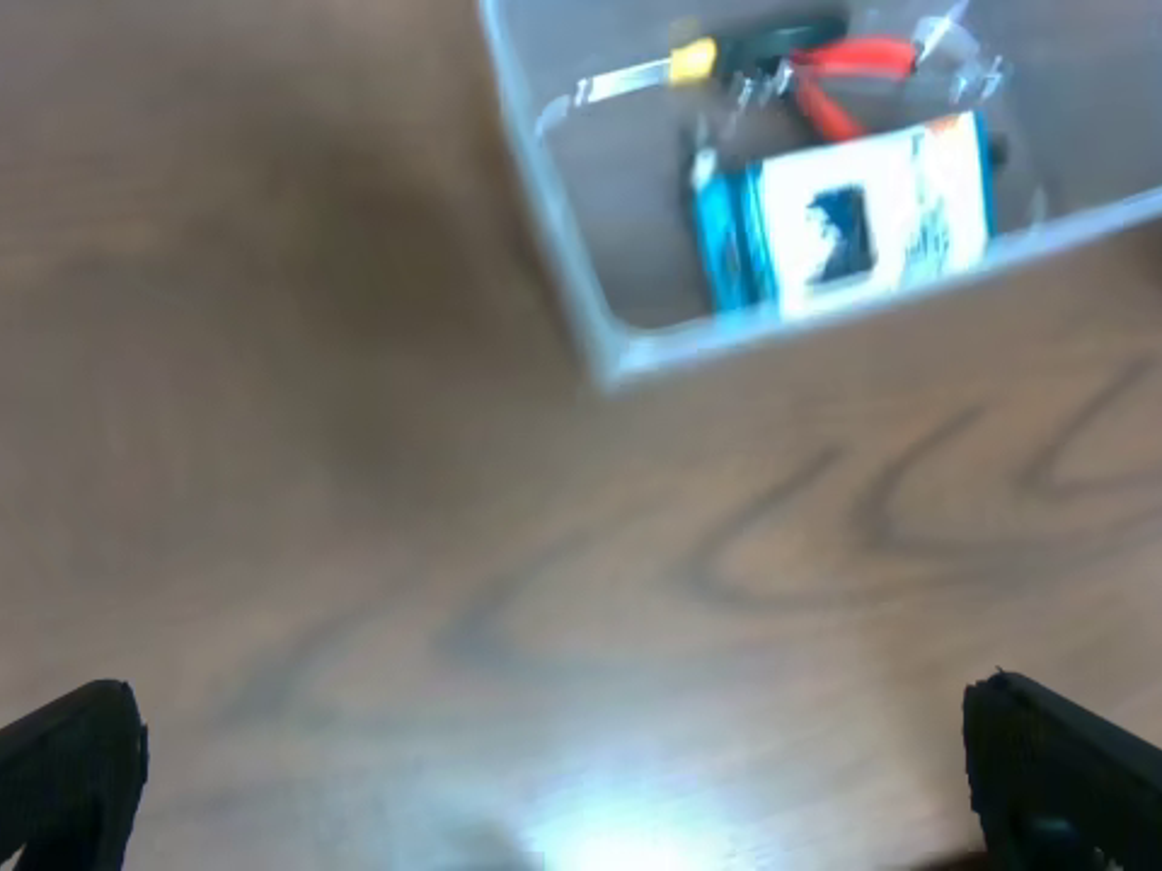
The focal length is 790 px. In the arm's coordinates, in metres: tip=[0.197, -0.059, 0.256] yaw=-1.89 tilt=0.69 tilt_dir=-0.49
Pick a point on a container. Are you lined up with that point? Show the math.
Container: at (606, 342)
Going straight down, the gripper lands at: (500, 640)
Error right in the picture ~ 0.034 m
Error up in the picture ~ 0.114 m
Picture right, in the arm's axes = (cos(yaw), sin(yaw)) = (cos(-1.89), sin(-1.89)) = (-0.314, -0.949)
Picture up, in the arm's axes = (-sin(yaw), cos(yaw)) = (0.949, -0.314)
Move = error right * picture right + error up * picture up = 0.034 * (-0.314, -0.949) + 0.114 * (0.949, -0.314) = (0.098, -0.068) m
Target = tip + move = (0.197, -0.059) + (0.098, -0.068) = (0.295, -0.127) m
Distance to move = sqrt(0.098**2 + (-0.068)**2) = 0.119 m
Lined up (within 0.02 m)? 0.119 >= 0.02, so no
